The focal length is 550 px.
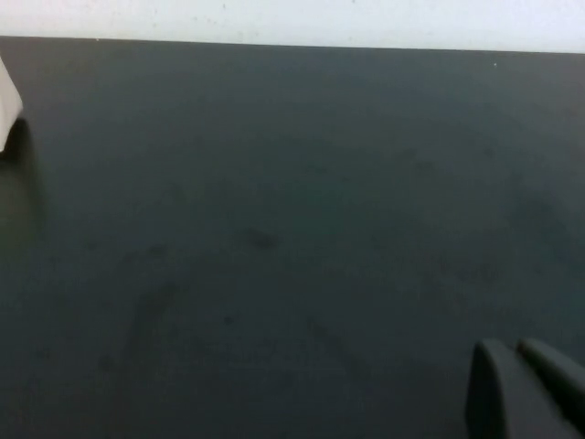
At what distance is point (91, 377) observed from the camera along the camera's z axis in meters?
0.216

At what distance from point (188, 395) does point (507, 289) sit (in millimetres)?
163

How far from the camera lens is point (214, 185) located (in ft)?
1.010

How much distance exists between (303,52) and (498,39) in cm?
17.7

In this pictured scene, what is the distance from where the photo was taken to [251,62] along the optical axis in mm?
418

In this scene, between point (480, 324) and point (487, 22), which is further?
point (487, 22)

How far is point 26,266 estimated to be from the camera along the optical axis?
0.250 metres

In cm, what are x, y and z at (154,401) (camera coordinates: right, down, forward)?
(-5.0, 6.7, 21.3)

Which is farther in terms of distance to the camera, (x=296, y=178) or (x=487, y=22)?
(x=487, y=22)

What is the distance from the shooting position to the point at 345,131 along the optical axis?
0.364 m

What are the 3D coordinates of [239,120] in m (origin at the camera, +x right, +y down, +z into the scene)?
(-0.029, -0.069, 0.357)

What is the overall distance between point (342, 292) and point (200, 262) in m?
0.069

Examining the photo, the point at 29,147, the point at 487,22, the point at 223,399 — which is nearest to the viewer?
the point at 223,399

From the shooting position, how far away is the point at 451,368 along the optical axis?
9.26 inches

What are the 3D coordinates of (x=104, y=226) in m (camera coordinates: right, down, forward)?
(-0.089, 0.000, 0.274)

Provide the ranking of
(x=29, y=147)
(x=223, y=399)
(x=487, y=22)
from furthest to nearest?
(x=487, y=22) → (x=29, y=147) → (x=223, y=399)

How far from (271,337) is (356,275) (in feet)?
0.186

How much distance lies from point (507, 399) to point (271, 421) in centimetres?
13.4

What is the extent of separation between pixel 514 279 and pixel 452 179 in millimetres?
82

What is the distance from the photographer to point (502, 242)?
30.0 centimetres

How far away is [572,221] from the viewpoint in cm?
31.4

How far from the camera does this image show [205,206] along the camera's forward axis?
294mm
